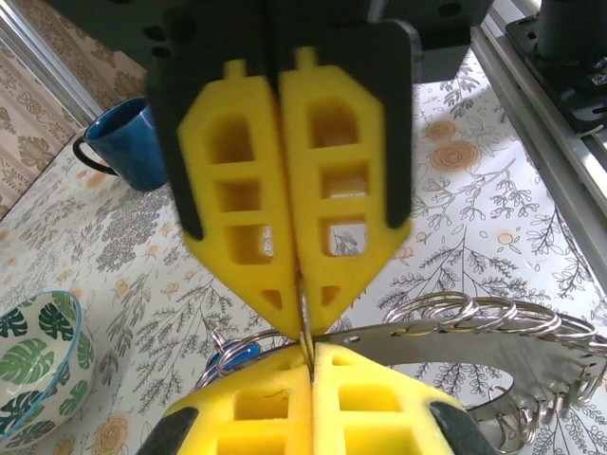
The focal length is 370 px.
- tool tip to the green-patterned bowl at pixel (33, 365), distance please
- About 318 mm
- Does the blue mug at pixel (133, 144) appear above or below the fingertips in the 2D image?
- Above
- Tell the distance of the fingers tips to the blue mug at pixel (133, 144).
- About 395 mm
